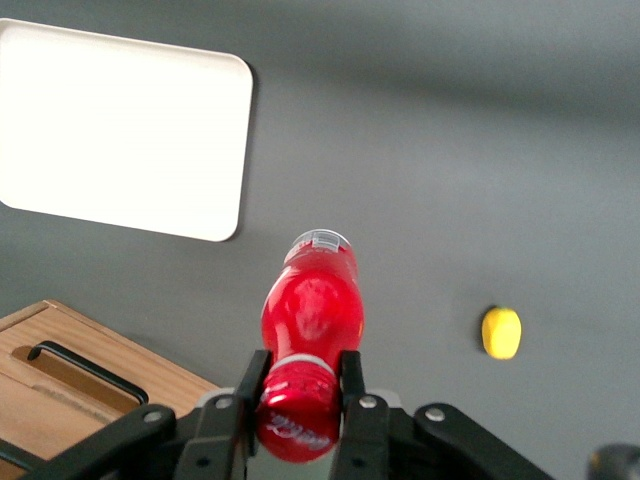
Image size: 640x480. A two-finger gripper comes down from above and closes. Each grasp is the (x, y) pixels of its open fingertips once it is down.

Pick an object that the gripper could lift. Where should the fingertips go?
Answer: [[472, 321], [521, 340]]

